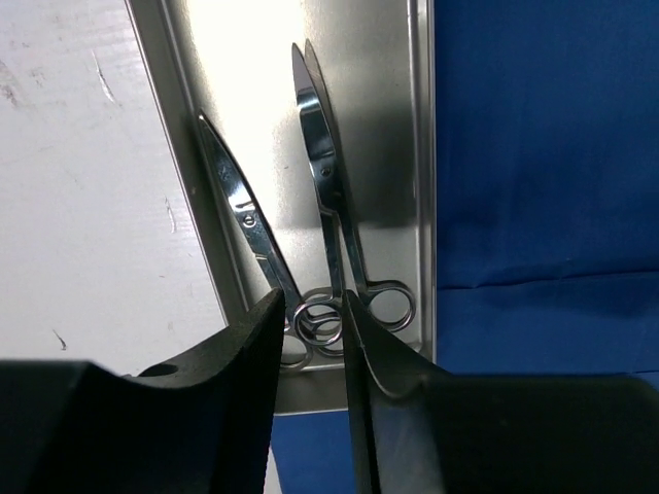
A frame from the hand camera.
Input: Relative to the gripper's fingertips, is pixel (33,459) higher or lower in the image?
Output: lower
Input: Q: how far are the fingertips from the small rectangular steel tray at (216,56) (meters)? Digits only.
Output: 0.096
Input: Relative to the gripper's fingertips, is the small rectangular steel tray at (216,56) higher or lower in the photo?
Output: higher
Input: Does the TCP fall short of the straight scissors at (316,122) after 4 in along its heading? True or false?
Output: false
